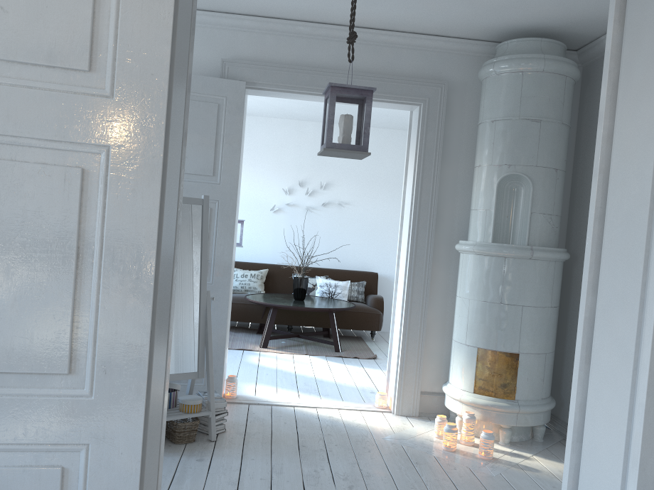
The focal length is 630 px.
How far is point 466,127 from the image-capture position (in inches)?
187

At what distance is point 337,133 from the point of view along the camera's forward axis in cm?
299

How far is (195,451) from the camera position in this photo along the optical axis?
3.62 metres

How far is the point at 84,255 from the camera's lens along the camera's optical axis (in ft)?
4.91

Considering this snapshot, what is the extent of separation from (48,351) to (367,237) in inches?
290

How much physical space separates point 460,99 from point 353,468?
9.08 ft

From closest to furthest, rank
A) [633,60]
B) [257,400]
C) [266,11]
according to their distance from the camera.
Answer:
[633,60]
[266,11]
[257,400]

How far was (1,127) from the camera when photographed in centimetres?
143

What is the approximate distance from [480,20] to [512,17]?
0.21m

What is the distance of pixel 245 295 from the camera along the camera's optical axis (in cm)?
736

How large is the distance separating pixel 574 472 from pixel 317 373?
13.1 feet

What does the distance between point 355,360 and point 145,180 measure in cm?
535

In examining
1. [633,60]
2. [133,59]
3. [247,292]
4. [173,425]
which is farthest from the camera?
[247,292]

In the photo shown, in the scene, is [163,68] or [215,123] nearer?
[163,68]

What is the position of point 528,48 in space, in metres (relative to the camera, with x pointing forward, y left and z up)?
(4.26, -1.35, 1.32)

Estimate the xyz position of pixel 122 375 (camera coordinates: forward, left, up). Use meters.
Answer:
(1.52, 0.50, -0.32)

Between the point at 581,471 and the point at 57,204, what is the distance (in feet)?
5.61

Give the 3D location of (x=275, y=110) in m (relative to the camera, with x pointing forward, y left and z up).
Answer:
(8.04, 0.66, 1.71)

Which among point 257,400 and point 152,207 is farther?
point 257,400

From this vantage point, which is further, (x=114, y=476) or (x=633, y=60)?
(x=633, y=60)

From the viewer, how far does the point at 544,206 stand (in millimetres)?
4227

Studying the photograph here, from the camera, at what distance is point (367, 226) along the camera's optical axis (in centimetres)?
871

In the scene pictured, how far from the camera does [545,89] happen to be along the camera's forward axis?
4.19m
